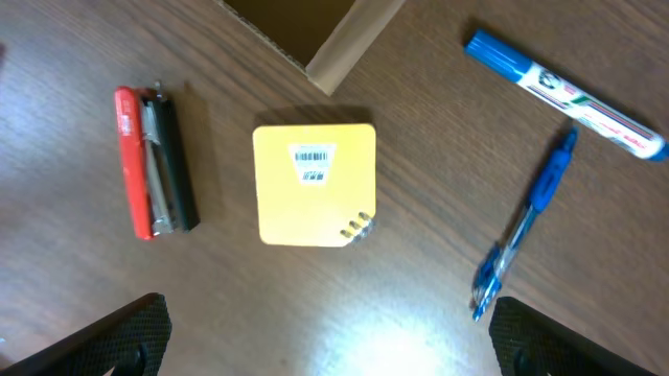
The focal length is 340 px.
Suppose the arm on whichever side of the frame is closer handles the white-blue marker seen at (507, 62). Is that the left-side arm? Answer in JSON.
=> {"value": "no"}
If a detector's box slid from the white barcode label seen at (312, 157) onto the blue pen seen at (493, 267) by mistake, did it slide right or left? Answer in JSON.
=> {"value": "right"}
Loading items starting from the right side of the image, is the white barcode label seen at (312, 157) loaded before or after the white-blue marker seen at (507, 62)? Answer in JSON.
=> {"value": "after"}
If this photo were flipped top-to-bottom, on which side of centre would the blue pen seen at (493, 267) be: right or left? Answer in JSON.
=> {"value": "right"}
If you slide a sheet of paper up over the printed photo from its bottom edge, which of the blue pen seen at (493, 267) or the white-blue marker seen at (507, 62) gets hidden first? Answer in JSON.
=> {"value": "the blue pen"}
